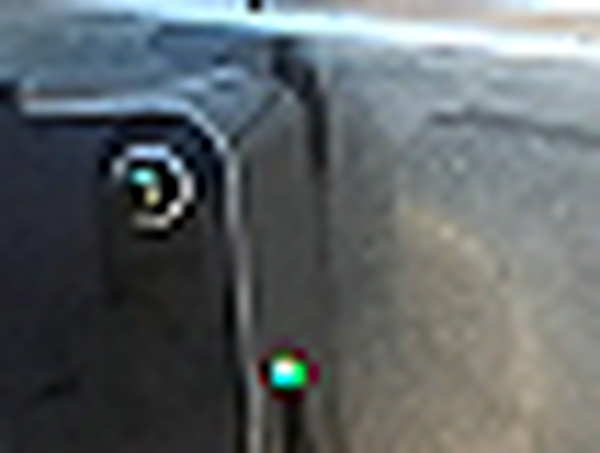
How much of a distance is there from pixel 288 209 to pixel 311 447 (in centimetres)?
17.8

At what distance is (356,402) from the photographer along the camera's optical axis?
38.03 inches

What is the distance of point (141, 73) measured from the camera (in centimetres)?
99.1

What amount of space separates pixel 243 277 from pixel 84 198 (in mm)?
121

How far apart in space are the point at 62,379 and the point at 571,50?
0.48 m

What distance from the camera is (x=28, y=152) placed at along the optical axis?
28.32 inches

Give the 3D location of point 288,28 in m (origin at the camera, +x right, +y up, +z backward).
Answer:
(-0.009, 0.178, -0.911)

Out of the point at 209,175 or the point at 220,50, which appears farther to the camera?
the point at 220,50

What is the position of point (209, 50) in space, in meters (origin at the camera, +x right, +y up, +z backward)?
(-0.085, 0.168, -0.976)

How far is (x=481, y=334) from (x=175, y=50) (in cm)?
39.2

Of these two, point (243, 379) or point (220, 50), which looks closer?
point (243, 379)

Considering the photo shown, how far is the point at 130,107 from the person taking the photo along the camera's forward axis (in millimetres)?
687

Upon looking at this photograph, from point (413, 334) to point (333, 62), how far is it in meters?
0.26

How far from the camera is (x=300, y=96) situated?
0.92m

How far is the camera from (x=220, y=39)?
0.97 m

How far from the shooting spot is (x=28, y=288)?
0.74m

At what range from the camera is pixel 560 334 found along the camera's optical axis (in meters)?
0.91

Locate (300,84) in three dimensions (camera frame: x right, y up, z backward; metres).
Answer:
(0.001, 0.128, -0.919)

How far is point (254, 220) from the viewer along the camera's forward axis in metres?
0.71

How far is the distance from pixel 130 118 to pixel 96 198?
61mm
